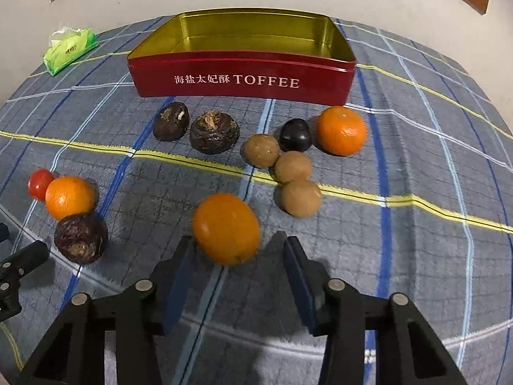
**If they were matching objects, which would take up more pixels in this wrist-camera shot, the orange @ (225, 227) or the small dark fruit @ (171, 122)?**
the orange

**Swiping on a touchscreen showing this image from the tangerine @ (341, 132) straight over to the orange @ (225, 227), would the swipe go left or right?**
left

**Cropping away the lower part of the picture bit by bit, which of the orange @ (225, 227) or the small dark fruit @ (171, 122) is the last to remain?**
the small dark fruit

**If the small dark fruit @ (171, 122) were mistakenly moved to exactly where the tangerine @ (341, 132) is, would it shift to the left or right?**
right

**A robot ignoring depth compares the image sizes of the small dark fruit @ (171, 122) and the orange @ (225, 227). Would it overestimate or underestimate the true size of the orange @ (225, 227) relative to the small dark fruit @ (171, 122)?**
overestimate

